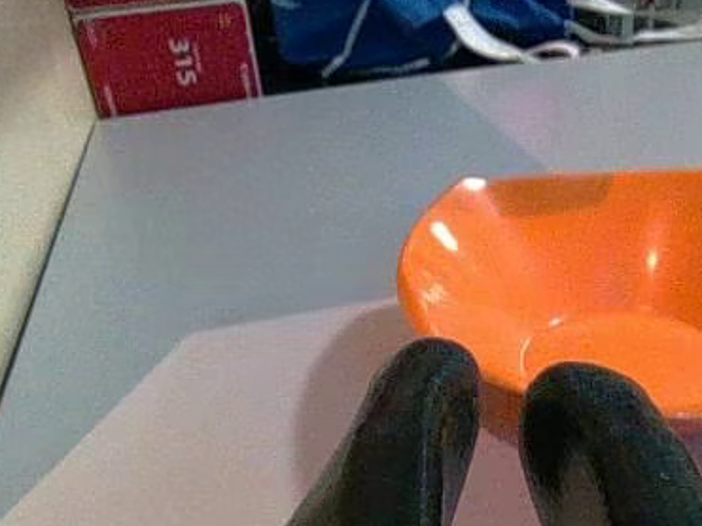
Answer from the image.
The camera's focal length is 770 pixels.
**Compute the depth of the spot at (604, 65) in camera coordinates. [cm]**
Depth: 80.3 cm.

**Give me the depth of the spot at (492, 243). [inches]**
Roughly 13.7 in.

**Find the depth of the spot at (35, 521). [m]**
Maybe 0.280 m.

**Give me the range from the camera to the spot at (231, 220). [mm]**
Roughly 521 mm from the viewpoint.

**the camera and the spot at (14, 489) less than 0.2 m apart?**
no

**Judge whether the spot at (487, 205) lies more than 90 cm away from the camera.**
no

